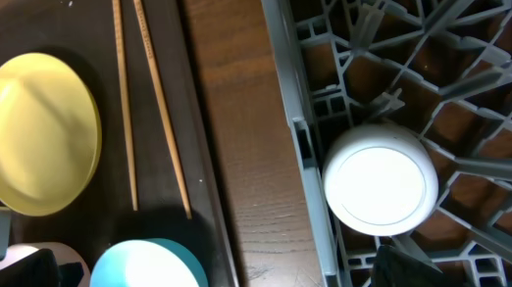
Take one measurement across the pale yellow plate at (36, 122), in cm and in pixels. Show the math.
Real span ≈ 18.4 cm
Edges: (37, 53), (37, 215)
Apparent span = 215 - 53 = 162 px
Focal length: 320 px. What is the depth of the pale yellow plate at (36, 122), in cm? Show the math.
Distance = focal length · real span / apparent span = 320 · 18.4 / 162 = 36.3 cm
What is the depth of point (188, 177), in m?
0.32
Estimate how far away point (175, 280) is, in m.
0.33
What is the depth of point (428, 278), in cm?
7.2
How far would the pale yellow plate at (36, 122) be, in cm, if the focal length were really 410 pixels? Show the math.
Distance = focal length · real span / apparent span = 410 · 18.4 / 162 = 46.6 cm
